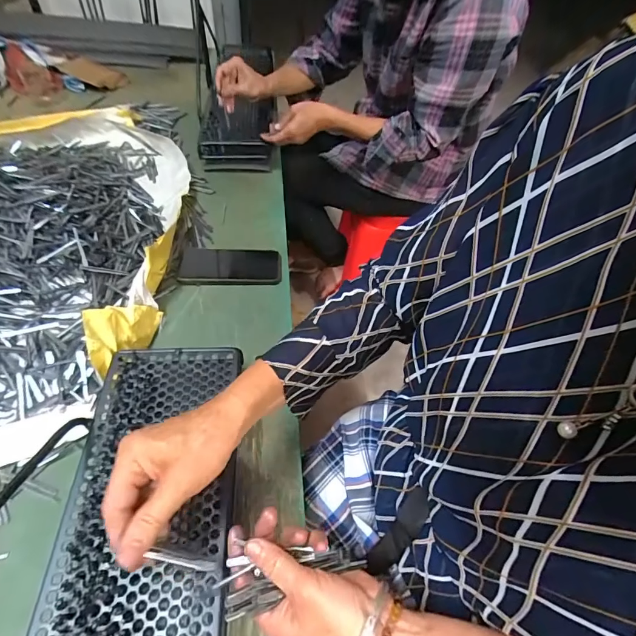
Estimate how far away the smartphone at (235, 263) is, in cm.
63.1
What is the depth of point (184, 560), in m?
0.281
